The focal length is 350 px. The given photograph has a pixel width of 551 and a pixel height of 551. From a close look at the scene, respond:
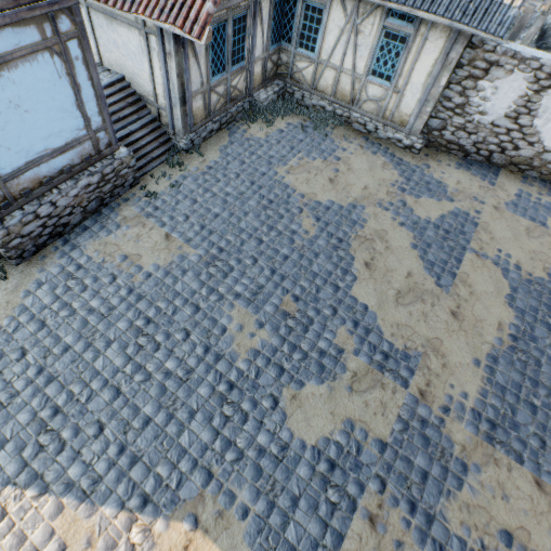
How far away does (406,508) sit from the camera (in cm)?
552

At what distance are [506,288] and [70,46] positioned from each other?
393 inches

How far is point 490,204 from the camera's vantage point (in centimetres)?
967

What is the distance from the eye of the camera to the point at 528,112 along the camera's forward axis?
9.28 meters

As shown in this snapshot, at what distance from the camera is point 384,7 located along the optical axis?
8.51m

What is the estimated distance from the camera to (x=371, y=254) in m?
8.16

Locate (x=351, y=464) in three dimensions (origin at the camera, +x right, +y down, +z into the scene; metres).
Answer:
(1.17, 2.95, 5.73)

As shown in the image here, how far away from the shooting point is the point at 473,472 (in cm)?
592

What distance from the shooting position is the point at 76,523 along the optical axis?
190 inches

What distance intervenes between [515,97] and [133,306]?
1068 centimetres

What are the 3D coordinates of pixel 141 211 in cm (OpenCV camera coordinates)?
(-321, -154, 801)

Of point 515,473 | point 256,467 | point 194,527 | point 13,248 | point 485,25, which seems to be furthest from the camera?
point 485,25

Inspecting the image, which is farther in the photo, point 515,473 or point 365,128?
point 365,128

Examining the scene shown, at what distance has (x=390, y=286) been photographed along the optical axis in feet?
25.3

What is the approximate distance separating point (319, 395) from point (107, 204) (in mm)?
6330

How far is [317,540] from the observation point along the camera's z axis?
16.9ft

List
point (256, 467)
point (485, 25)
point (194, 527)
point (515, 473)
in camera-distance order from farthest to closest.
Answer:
1. point (485, 25)
2. point (515, 473)
3. point (256, 467)
4. point (194, 527)

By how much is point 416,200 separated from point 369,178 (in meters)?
1.37

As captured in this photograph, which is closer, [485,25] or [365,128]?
[485,25]

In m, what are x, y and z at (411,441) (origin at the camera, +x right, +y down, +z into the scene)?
(2.23, 2.71, 6.05)

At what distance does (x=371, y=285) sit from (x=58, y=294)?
6422 millimetres

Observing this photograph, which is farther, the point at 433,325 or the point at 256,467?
the point at 433,325

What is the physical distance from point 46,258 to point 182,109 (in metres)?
4.81
